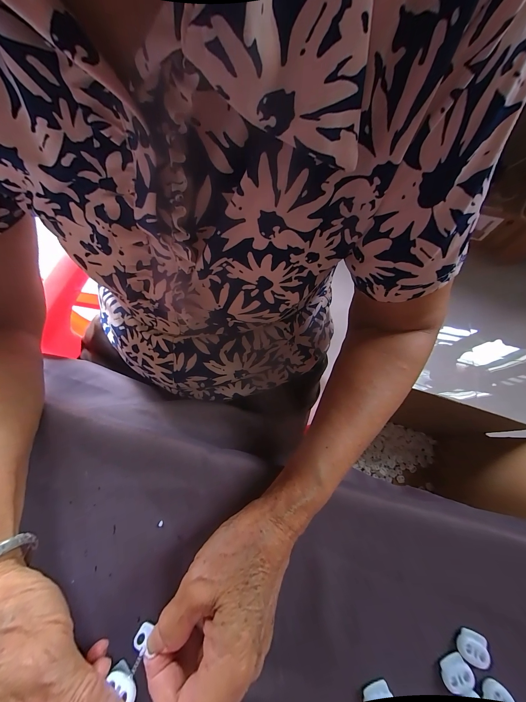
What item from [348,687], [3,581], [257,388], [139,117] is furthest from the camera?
[257,388]

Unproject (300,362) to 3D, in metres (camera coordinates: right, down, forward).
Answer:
(0.049, 0.016, 0.315)

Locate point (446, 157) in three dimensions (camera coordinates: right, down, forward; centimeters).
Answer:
(9.8, -10.4, 13.0)

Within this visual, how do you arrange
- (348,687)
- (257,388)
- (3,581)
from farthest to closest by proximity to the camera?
(257,388), (348,687), (3,581)

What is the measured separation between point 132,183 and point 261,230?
0.273 feet

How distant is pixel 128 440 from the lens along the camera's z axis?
0.756 ft

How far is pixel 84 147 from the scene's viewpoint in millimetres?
136

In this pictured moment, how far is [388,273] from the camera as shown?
192mm

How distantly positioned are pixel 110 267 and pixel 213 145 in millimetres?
134

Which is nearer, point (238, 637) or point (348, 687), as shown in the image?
point (238, 637)

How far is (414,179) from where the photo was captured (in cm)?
13.8

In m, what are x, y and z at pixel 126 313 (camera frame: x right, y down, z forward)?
(-0.154, -0.042, 0.273)

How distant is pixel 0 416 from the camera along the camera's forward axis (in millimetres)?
197

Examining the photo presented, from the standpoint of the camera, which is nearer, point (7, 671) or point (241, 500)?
point (7, 671)

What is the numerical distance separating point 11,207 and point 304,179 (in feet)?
0.776

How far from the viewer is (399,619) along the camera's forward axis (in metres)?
0.196

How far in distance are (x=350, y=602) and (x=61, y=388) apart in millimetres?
374

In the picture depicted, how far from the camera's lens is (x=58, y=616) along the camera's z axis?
14.5 centimetres

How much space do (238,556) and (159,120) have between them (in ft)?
0.830

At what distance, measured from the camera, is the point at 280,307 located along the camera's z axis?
0.711 feet

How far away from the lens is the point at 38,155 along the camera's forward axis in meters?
0.142

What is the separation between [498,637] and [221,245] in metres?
0.366

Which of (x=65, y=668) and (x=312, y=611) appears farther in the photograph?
(x=312, y=611)
